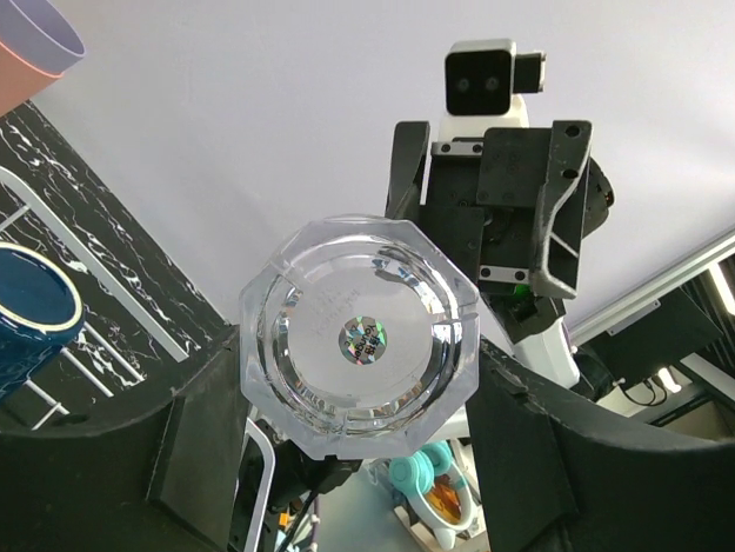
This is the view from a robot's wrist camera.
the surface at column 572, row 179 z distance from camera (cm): 23
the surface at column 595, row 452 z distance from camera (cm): 6
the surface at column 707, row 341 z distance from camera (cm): 91
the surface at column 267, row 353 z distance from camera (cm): 12
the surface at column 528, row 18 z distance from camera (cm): 68
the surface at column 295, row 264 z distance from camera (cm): 12
